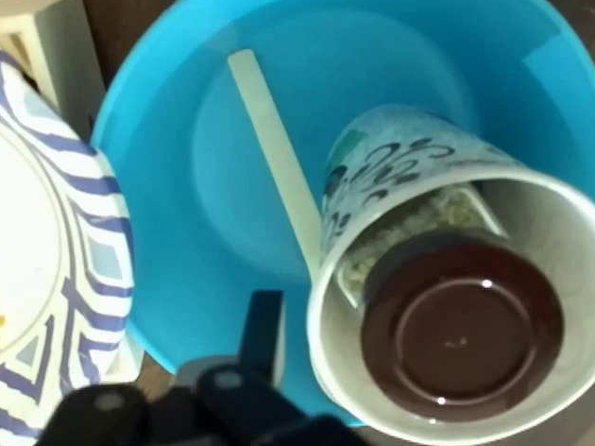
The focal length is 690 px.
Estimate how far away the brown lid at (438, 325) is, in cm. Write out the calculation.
Physical size ≈ 4.3 cm
Opposite edges: (363, 323), (562, 329)
Size in the image = √((562 - 363)² + (329 - 323)²) = 199 px
Distance = focal length · physical size / size in the image = 690 · 4.3 / 199 = 14.9 cm
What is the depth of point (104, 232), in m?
0.212
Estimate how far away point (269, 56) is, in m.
0.262
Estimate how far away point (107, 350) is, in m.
0.225
